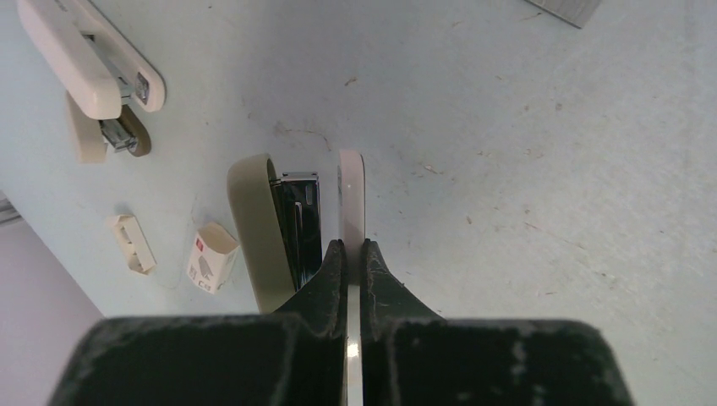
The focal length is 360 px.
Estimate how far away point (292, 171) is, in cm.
21.3
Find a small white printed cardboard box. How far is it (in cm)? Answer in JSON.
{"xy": [215, 247], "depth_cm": 26.0}
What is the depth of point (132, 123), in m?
0.277
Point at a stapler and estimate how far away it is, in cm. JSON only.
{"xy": [106, 74], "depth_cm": 22.0}
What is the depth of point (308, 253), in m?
0.142
